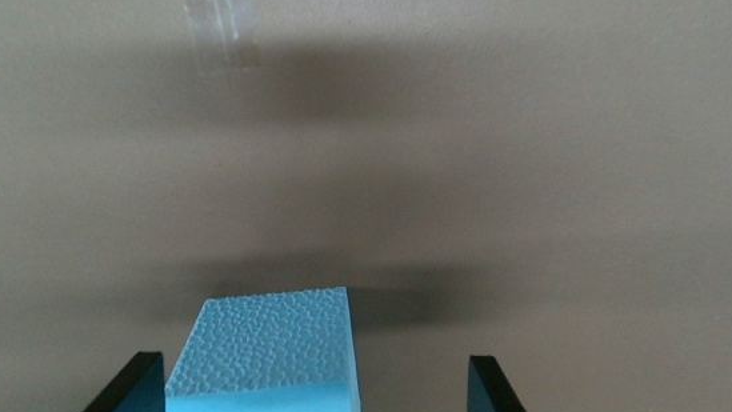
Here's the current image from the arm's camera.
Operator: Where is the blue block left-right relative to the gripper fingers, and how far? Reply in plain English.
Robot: The left-right offset of the blue block with respect to the end effector is 16 millimetres left.
